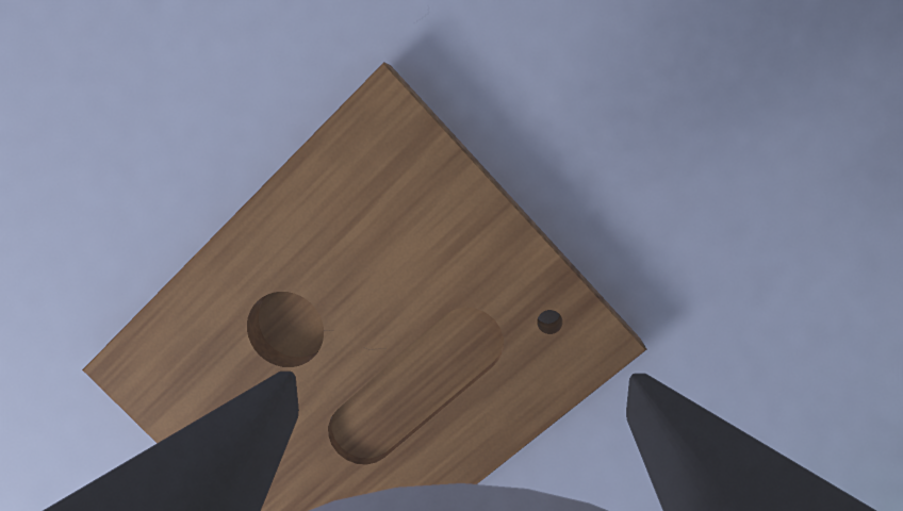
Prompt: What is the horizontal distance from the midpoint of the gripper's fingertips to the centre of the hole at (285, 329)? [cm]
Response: 5

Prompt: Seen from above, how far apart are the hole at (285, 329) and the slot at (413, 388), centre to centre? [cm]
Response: 4

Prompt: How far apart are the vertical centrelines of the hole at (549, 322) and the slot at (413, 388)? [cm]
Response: 4

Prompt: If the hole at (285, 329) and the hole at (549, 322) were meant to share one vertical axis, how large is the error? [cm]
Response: 7

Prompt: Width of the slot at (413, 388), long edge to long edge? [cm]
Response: 2

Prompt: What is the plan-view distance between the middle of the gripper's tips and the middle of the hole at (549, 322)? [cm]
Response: 2

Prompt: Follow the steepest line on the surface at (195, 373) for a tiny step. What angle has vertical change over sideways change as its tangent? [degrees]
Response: 0

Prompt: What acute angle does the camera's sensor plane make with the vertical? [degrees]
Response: 77

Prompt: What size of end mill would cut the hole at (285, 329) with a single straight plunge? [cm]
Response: 2

